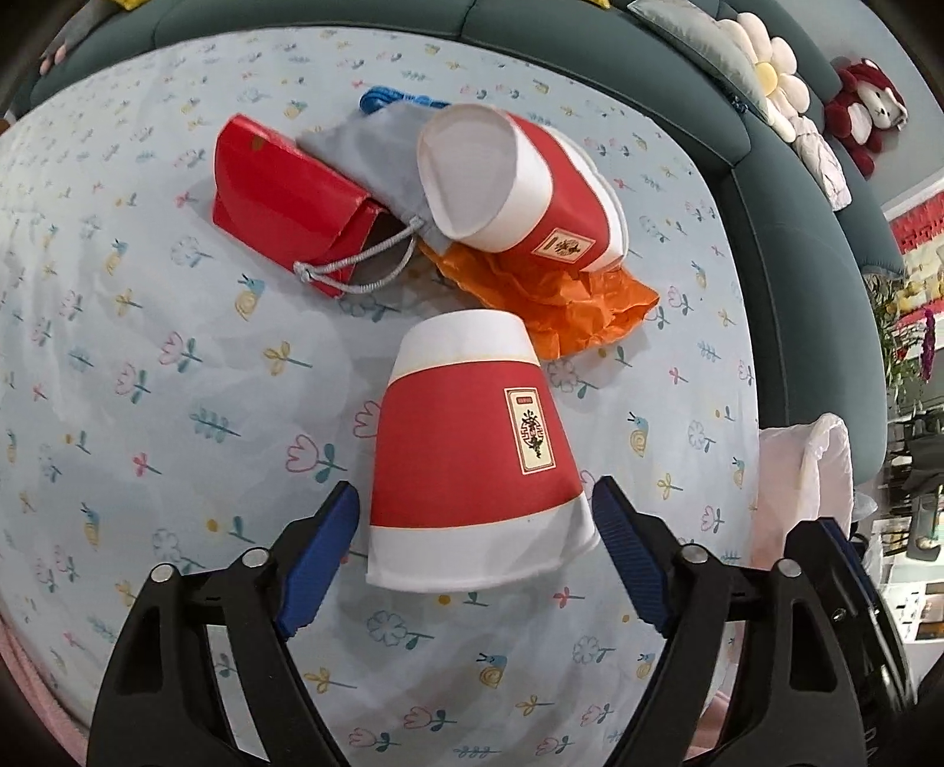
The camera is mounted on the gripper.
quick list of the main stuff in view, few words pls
Paper cups, red box, grey pouch, orange crumpled item, patterned tablecloth, sofa, plush toys

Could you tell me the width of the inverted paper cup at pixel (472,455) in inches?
2.6

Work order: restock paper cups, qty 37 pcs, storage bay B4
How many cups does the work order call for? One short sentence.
The work order calls for 37 pcs.

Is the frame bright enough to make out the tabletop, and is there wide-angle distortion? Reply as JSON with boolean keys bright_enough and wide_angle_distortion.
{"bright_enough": true, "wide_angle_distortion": true}

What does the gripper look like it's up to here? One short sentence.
It seems to be positioned to grasp, or to have just released, an item on the table.

